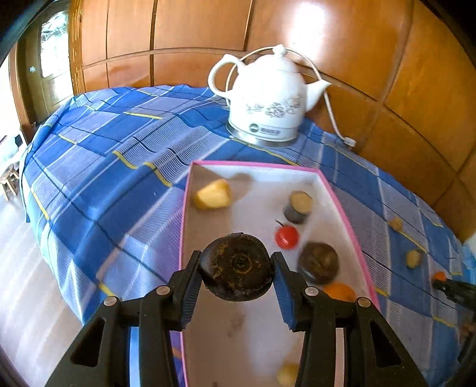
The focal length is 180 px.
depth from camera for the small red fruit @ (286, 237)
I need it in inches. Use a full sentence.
From the viewpoint of this photo, the small red fruit @ (286, 237) is 7.1 in away.
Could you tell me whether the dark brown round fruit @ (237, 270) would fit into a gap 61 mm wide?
yes
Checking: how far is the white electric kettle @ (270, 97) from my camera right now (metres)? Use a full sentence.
The distance from the camera to the white electric kettle @ (270, 97) is 0.260 m.
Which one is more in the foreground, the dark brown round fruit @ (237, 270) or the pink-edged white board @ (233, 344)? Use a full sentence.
In the comparison between the dark brown round fruit @ (237, 270) and the pink-edged white board @ (233, 344), the closer to the camera is the dark brown round fruit.
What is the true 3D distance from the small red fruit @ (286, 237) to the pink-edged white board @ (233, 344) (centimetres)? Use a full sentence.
The distance of the small red fruit @ (286, 237) from the pink-edged white board @ (233, 344) is about 11.7 cm.
